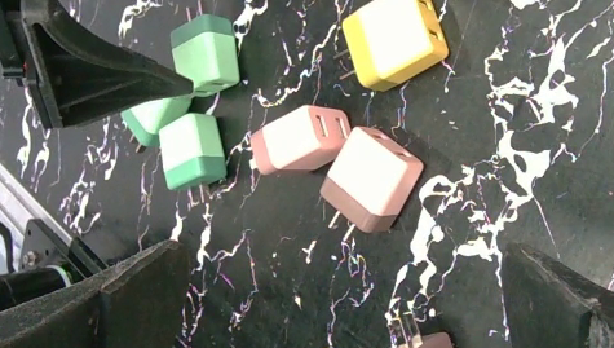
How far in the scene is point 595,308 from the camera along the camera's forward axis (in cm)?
8.9

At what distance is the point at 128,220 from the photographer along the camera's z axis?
0.492 meters

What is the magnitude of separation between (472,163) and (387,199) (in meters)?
0.048

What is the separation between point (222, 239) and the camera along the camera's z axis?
0.413 metres

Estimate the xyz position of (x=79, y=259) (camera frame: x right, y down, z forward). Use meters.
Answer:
(-0.210, 0.080, 0.547)

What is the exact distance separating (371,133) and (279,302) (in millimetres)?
140

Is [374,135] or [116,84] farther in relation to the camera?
[116,84]

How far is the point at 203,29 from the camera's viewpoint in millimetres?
382

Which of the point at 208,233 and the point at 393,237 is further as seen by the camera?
the point at 208,233

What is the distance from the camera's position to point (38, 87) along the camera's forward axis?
31.1 cm

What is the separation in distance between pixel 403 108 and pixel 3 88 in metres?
0.513

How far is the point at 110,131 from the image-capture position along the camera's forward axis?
0.507 m

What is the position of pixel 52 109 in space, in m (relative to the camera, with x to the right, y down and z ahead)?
(-0.138, -0.035, 0.324)

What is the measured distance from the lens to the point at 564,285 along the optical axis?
0.332 feet

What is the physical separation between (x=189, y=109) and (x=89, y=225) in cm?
17.7

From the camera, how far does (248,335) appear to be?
39.6 cm

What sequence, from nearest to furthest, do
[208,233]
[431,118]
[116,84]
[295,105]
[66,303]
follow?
[66,303]
[431,118]
[116,84]
[295,105]
[208,233]

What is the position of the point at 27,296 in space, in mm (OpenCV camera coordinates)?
(-235, 105, 500)

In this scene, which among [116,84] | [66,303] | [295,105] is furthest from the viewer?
[295,105]

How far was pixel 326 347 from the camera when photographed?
350 mm

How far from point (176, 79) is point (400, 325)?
0.641 feet

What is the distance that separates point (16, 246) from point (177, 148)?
1.102 ft

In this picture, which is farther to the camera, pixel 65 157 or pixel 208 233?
pixel 65 157
